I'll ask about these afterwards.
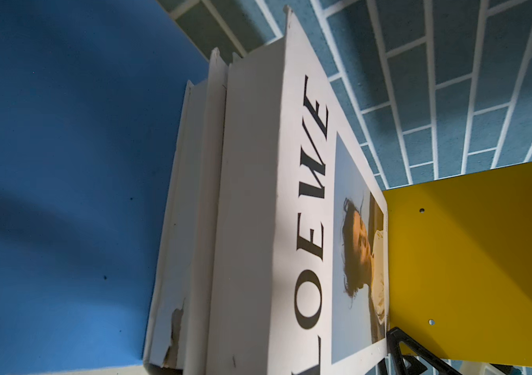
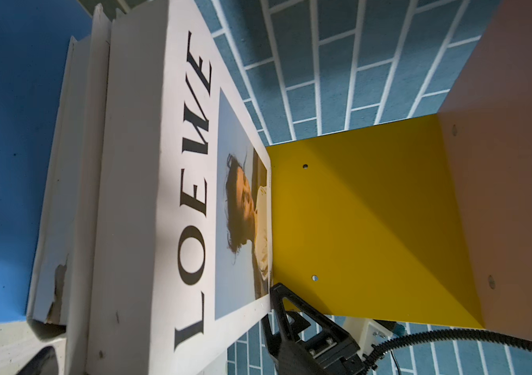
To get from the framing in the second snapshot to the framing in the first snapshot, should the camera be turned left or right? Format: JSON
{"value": "left"}
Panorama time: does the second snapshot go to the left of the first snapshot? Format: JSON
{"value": "no"}
